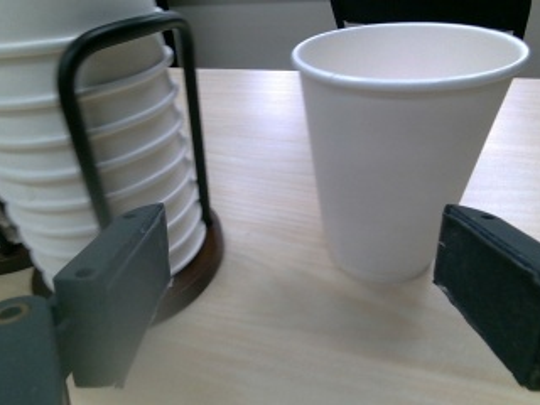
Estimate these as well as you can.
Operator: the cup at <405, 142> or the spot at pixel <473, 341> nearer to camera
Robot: The cup at <405, 142>.
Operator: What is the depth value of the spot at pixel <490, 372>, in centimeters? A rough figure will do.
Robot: 14 cm.
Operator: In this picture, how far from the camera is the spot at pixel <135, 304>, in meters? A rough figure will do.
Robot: 0.07 m.
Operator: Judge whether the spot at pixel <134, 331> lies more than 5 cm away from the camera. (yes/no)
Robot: Yes.
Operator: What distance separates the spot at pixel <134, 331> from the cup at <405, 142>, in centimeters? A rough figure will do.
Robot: 11 cm.
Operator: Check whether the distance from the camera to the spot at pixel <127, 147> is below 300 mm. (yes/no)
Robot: Yes.
